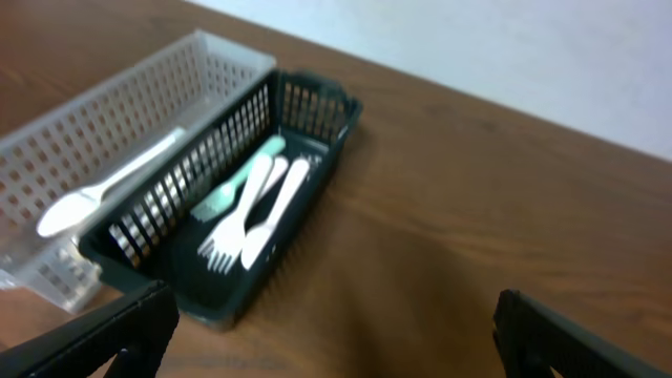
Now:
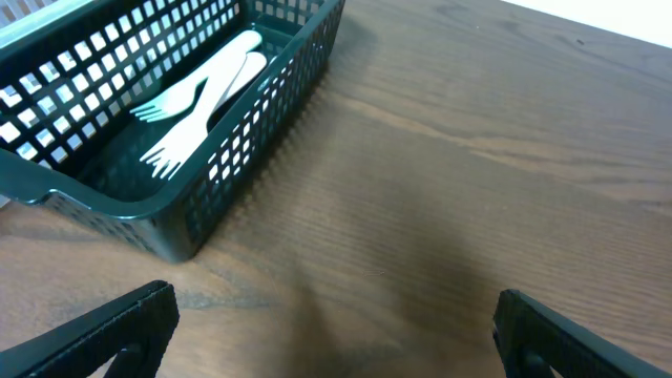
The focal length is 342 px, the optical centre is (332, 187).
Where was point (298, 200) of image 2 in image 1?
[309, 284]
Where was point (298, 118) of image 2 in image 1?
[311, 214]
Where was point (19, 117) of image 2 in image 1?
[129, 230]
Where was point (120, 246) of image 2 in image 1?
[182, 317]
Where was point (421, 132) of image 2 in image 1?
[406, 228]
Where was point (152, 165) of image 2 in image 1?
[206, 258]
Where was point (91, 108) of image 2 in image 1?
[167, 214]
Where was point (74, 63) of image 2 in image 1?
[162, 189]
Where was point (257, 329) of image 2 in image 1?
out of view
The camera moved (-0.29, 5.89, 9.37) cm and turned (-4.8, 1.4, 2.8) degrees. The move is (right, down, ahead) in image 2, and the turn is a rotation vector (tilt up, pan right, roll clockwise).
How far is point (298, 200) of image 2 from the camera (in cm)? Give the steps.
Same point in image 1: (309, 284)
Lens distortion: small
Without the rotation = (309, 284) rotated by (4.8, -1.4, -2.8) degrees = (305, 255)
Shift in y = 255 - 200 = 55 px
Pixels from centre = 255 - 187 = 68 px
Depth = (focal length · move down - pixels from centre · move ahead) / shift = (342 · 5.89 - 68 · 9.37) / 55 = (2014.38 - 637.16) / 55 = 1377.22 / 55 = 25.0 cm
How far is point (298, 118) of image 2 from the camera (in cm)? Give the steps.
Same point in image 1: (311, 214)
Lens distortion: small
Without the rotation = (311, 214) rotated by (4.8, -1.4, -2.8) degrees = (303, 187)
Shift in y = 187 - 118 = 69 px
Pixels from centre = 187 - 187 = 0 px
Depth = (focal length · move down - pixels from centre · move ahead) / shift = (342 · 5.89 - 0 · 9.37) / 69 = (2014.38 - 0) / 69 = 2014.38 / 69 = 29.2 cm
